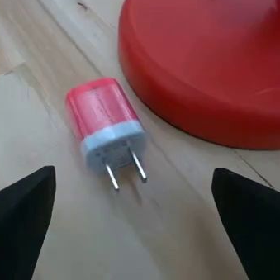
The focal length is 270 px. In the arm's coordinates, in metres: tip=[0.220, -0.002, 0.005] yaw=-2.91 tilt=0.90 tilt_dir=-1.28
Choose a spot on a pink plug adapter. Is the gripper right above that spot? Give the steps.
Pink plug adapter: pixel (105, 120)
Where the gripper would land: (136, 196)
Error right in the image ~ -0.012 m
Error up in the image ~ 0.023 m
Image right, in the arm's axes = (cos(yaw), sin(yaw)) = (cos(-2.91), sin(-2.91)) = (-0.973, -0.230)
Image up, in the arm's axes = (-sin(yaw), cos(yaw)) = (0.230, -0.973)
Move = error right * image right + error up * image up = -0.012 * (-0.973, -0.230) + 0.023 * (0.230, -0.973) = (0.017, -0.020) m
New position = tip + move = (0.220, -0.002) + (0.017, -0.020) = (0.237, -0.022) m
Distance to move = sqrt(0.017**2 + (-0.020)**2) = 0.026 m
Lined up (within 0.02 m)? 0.026 >= 0.02, so no
